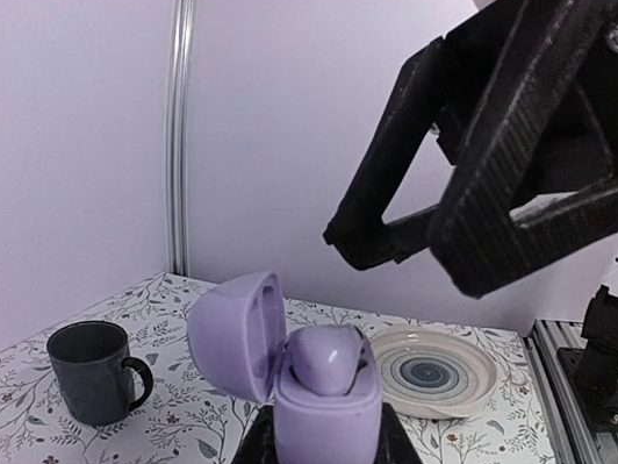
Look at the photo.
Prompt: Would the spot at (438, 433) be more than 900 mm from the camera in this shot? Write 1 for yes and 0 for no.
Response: 0

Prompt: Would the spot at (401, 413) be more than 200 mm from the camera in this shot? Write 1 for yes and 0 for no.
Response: 1

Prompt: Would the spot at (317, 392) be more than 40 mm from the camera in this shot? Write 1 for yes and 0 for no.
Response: 1

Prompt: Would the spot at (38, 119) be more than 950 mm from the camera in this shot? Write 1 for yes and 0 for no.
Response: 0

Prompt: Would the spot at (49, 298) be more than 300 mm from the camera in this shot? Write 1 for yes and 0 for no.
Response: 1

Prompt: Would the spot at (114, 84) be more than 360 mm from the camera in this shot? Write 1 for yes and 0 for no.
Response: 1

